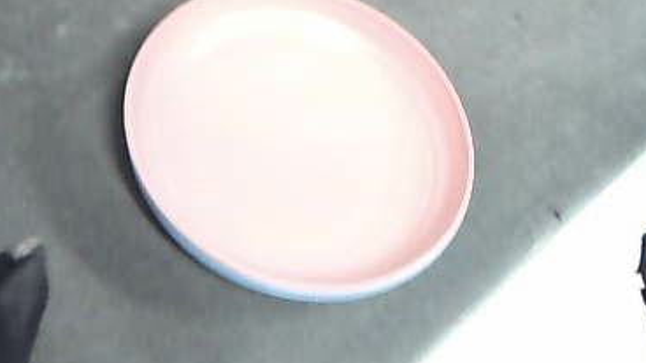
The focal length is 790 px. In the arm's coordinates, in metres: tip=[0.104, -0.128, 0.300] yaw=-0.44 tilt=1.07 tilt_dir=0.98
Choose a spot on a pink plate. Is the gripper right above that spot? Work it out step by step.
Pink plate: pixel (299, 135)
Going straight down, the gripper lands: below the image
Offset right in the image ≈ 0.042 m
Offset up in the image ≈ 0.218 m
Image right, in the arm's axes = (cos(yaw), sin(yaw)) = (cos(-0.44), sin(-0.44)) = (0.905, -0.426)
Image up, in the arm's axes = (-sin(yaw), cos(yaw)) = (0.426, 0.905)
Move = offset right × image right + offset up × image up = 0.042 × (0.905, -0.426) + 0.218 × (0.426, 0.905) = (0.131, 0.179) m
Goal = tip + move = (0.104, -0.128) + (0.131, 0.179) = (0.235, 0.051) m
Length of the move = √(0.131² + 0.179²) = 0.222 m
Lined up (within 0.02 m)? 0.222 ≥ 0.02, so no
